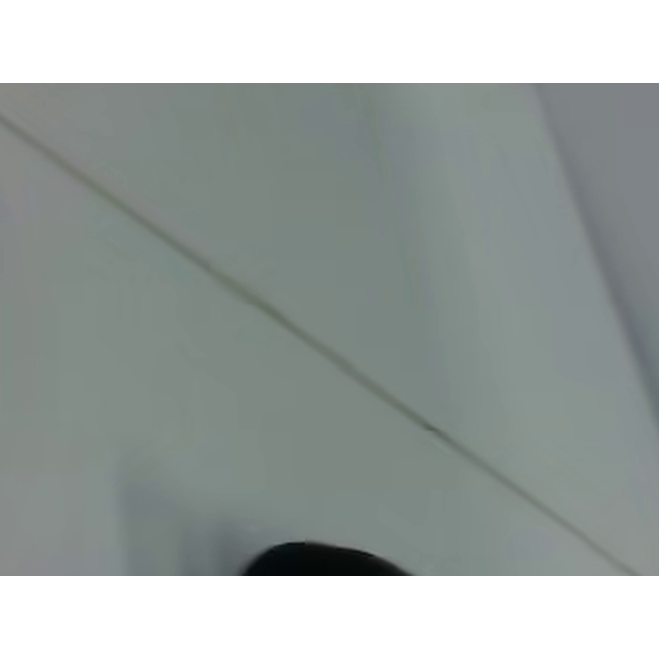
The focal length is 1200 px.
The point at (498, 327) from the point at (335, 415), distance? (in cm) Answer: around 24.7 cm
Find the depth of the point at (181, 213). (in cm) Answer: around 38.9 cm
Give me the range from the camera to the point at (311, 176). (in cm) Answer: around 50.9 cm
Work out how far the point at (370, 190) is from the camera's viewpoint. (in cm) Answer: around 57.0 cm
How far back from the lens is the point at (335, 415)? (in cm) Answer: around 42.6 cm
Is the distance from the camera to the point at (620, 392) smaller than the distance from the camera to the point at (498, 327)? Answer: no
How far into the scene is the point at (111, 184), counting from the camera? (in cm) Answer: around 35.7 cm
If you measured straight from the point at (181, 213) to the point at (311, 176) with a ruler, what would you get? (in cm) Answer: around 12.9 cm
